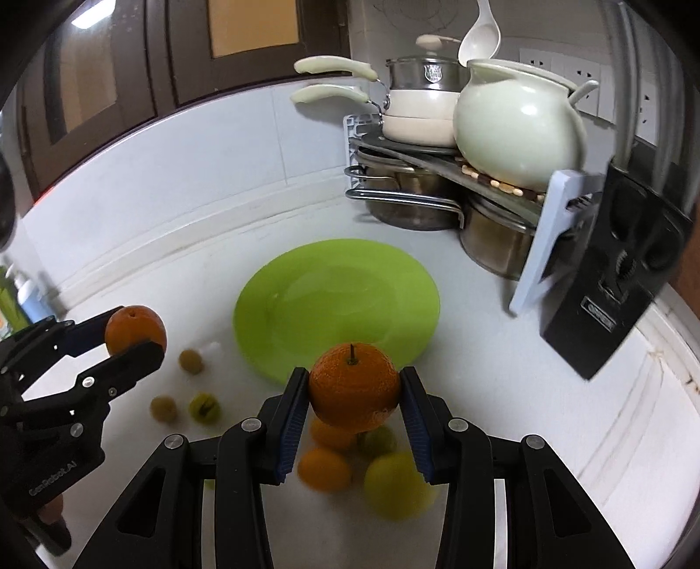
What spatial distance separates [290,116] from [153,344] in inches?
17.61

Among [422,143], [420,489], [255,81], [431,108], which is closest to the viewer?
[420,489]

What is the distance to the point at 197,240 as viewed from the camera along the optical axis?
43.9 centimetres

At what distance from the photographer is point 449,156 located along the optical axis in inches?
11.88

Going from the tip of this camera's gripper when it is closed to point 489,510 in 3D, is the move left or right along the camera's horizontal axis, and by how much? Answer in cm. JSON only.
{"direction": "right", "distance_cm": 2.9}

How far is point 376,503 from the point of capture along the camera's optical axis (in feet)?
0.43

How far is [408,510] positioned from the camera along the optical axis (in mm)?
123

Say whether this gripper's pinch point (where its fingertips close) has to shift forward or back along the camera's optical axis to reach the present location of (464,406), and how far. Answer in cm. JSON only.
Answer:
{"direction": "forward", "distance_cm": 7.6}

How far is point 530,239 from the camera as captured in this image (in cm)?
26.4

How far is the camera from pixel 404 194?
0.35m

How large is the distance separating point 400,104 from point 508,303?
0.31 m

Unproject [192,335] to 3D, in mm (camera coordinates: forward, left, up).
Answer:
(280, 194, -41)

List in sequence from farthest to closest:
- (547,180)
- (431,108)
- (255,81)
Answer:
(255,81) > (431,108) > (547,180)

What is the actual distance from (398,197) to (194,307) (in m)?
0.32

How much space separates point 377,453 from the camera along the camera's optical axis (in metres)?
0.17

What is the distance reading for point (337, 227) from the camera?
16.98 inches

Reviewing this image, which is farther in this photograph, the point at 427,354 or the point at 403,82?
the point at 403,82

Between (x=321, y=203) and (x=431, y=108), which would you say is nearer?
(x=431, y=108)

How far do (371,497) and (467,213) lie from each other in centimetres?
33.5

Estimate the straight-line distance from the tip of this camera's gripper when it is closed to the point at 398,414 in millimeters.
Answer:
102

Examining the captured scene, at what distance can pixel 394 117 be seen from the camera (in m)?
0.32

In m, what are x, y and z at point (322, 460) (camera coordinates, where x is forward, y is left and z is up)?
(0.157, 0.021, -0.106)

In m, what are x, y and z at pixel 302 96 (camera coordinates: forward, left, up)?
(0.341, 0.085, 0.334)

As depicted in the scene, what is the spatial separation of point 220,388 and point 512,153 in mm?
354

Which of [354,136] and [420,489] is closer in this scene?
[420,489]

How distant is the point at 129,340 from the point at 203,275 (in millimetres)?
289

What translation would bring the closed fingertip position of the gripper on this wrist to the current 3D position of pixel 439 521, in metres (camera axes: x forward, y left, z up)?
(0.009, -0.060, -0.121)
